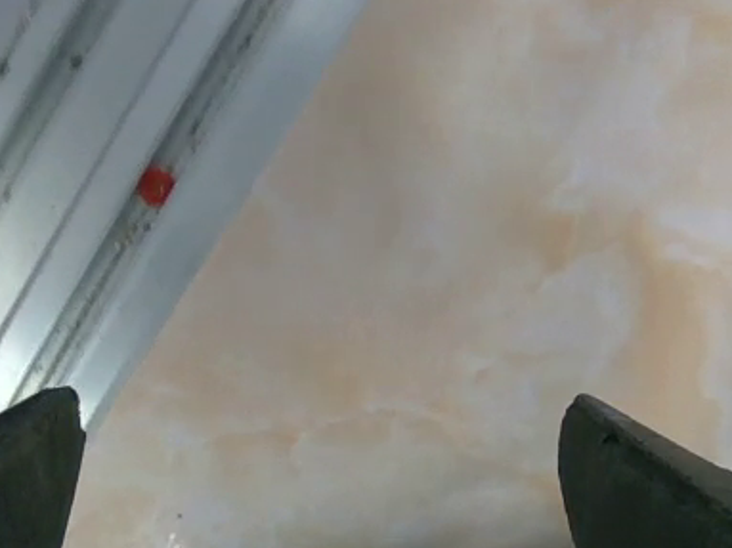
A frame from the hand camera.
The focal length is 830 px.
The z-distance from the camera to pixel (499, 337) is 186 millimeters.
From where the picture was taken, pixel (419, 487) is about 189 millimeters away.
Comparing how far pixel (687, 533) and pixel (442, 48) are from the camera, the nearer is pixel (687, 533).
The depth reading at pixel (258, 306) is 180 millimeters.
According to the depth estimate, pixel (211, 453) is 182 millimeters from the camera.
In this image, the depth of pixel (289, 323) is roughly 181 millimeters.
